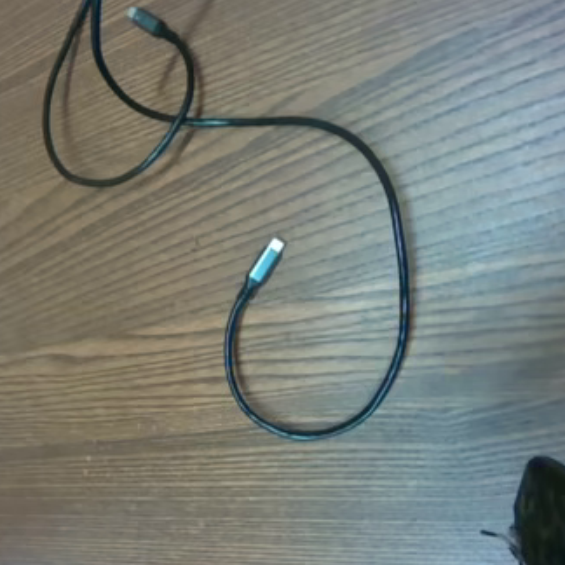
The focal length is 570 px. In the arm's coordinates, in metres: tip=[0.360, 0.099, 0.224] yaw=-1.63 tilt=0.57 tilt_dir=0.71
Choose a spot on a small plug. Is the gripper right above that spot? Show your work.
Small plug: pixel (142, 18)
Going straight down, the gripper lands at: (424, 329)
Gap right in the picture ≈ -0.177 m
Gap up in the picture ≈ 0.195 m
Picture right, in the arm's axes = (cos(yaw), sin(yaw)) = (cos(-1.63), sin(-1.63)) = (-0.059, -0.998)
Picture up, in the arm's axes = (-sin(yaw), cos(yaw)) = (0.998, -0.059)
Move = gap right × picture right + gap up × picture up = -0.177 × (-0.059, -0.998) + 0.195 × (0.998, -0.059) = (0.205, 0.165) m
New position = tip + move = (0.360, 0.099) + (0.205, 0.165) = (0.565, 0.264) m
Distance to move = √(0.205² + 0.165²) = 0.263 m
Lined up (within 0.02 m)? 0.263 ≥ 0.02, so no
